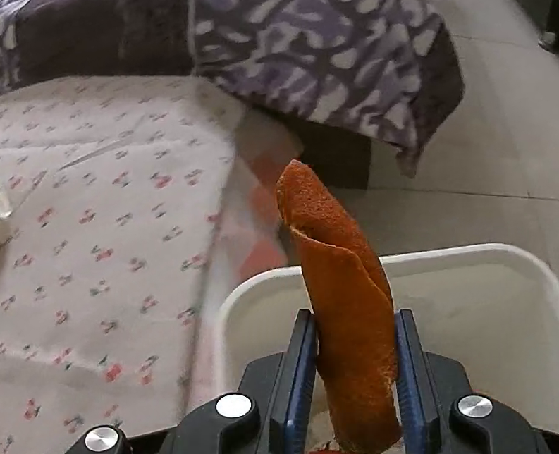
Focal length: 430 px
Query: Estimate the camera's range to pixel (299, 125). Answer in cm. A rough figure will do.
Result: Approximately 59cm
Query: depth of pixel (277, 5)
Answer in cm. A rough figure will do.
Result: Approximately 42cm
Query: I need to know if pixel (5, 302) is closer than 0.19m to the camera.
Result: No
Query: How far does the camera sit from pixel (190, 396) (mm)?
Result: Approximately 226mm
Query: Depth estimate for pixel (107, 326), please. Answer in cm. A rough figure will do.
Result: Approximately 26cm
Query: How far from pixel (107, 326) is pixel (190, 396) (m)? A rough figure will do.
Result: Approximately 0.08m
